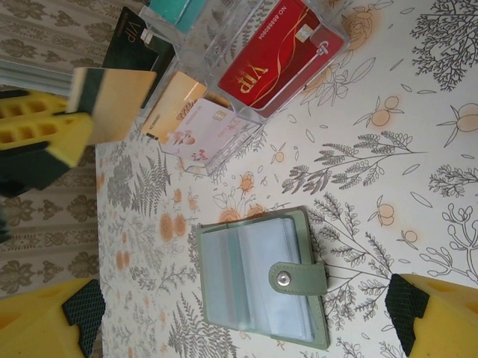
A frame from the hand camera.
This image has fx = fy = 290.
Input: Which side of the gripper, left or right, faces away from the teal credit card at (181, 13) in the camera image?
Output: right
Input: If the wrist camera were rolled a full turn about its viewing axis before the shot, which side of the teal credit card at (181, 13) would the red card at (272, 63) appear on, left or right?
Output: right
